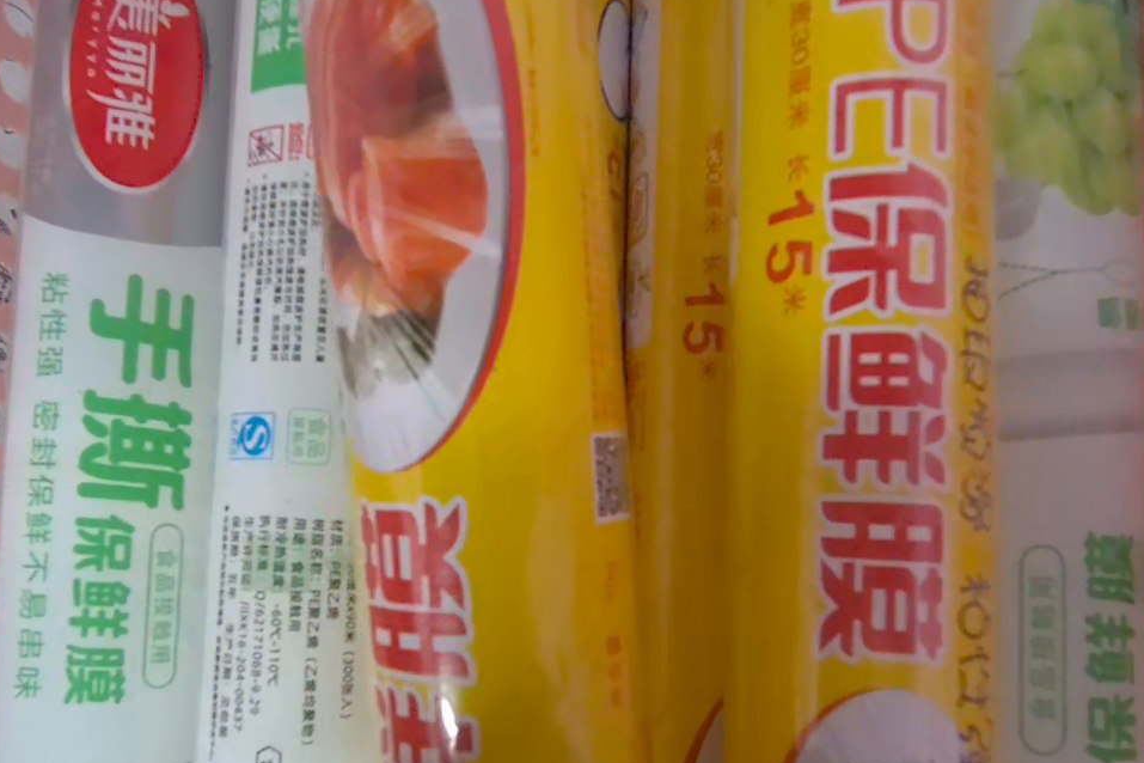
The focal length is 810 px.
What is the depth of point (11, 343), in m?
0.168
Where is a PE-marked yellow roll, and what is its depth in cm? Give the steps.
Position in the image: (860, 408)
Endpoints: (732, 509), (994, 511)
Apparent size = sqrt((994 - 732)^2 + (511 - 509)^2) = 262 px
True size ≈ 3.7 cm
Distance = focal length * true size / apparent size = 810 * 3.7 / 262 = 11.4 cm
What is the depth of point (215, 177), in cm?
17.4
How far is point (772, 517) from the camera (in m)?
0.120
